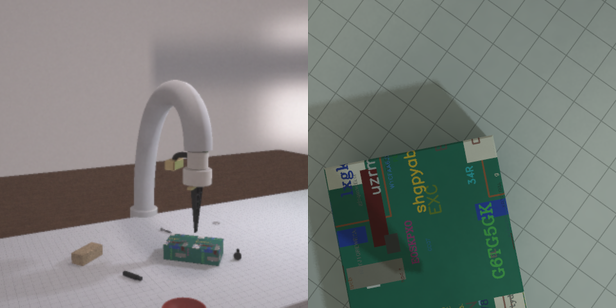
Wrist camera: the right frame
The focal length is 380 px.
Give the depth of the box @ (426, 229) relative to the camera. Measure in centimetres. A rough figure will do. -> The box @ (426, 229) sits about 17 centimetres away.
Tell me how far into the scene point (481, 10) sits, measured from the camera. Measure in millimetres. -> 209 millimetres or so.
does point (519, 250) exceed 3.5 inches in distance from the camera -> Yes.
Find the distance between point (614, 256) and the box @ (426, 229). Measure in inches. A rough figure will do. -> roughly 4 inches
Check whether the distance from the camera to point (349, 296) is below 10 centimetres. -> No.
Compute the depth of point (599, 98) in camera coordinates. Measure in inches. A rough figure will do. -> 8 inches from the camera.
